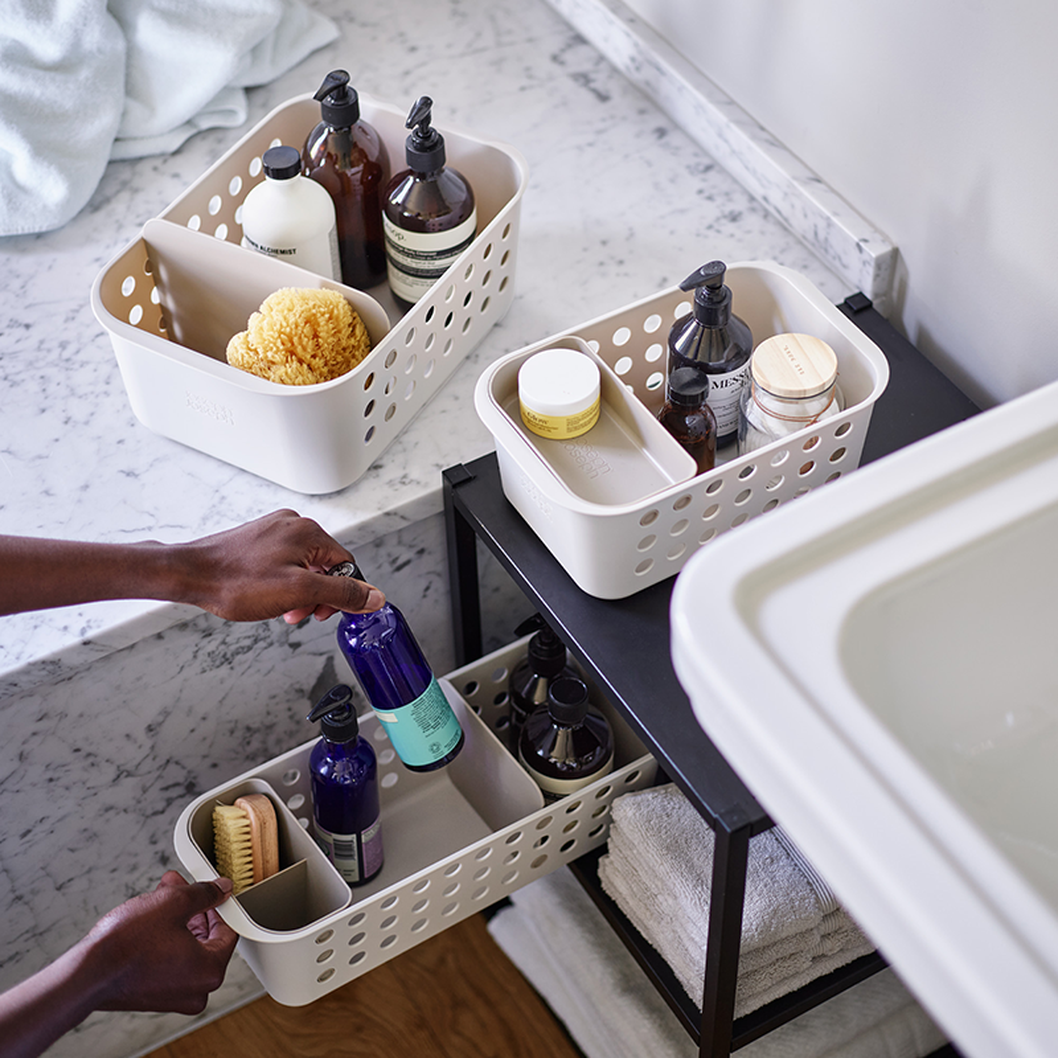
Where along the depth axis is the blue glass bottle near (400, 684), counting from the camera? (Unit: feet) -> It's 4.9 ft away.
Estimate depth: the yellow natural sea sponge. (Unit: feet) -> Approximately 4.9 ft.
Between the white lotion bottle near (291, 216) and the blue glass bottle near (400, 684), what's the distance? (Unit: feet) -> approx 1.3 ft
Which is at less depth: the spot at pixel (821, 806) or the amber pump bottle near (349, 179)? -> It looks like the spot at pixel (821, 806) is nearer.
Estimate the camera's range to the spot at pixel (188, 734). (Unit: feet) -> 5.4 ft or so.
